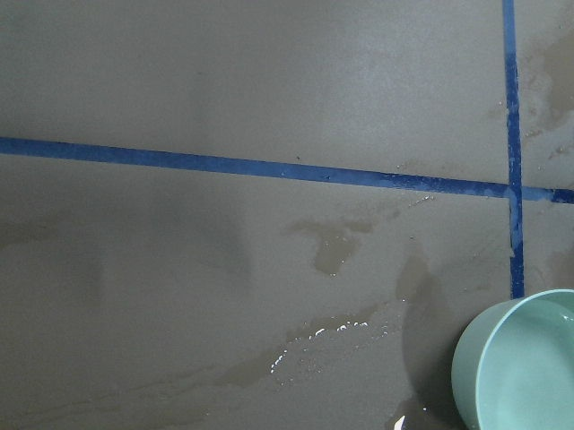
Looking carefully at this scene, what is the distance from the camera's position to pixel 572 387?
0.270m

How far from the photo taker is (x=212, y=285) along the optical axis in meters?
0.251

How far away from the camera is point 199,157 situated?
25.8 cm

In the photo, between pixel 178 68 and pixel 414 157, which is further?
pixel 414 157

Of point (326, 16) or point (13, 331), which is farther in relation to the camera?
point (326, 16)

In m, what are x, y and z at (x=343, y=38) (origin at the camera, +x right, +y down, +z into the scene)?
(0.039, -0.122, 0.284)

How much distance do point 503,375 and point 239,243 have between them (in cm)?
19.0

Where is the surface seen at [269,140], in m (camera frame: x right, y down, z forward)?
(-0.011, -0.050, 0.267)

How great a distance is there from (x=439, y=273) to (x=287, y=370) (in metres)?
0.117

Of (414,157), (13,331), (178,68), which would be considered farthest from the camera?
(414,157)

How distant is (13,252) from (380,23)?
27.4 cm

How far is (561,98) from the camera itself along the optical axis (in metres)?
0.311

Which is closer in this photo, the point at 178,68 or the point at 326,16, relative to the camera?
the point at 178,68

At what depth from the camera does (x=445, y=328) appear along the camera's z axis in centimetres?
27.4

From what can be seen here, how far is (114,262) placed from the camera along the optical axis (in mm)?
243

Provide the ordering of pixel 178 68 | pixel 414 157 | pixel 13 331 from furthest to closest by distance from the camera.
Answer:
pixel 414 157 → pixel 178 68 → pixel 13 331

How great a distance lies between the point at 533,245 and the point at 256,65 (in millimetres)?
227

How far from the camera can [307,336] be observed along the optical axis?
25.8 centimetres

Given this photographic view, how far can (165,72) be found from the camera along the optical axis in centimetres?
26.0

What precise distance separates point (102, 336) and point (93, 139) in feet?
0.378

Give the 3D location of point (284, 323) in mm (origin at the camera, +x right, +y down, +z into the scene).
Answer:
(-2, 65, 256)

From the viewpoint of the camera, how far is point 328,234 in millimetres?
267

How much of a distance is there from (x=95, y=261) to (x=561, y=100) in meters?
0.343
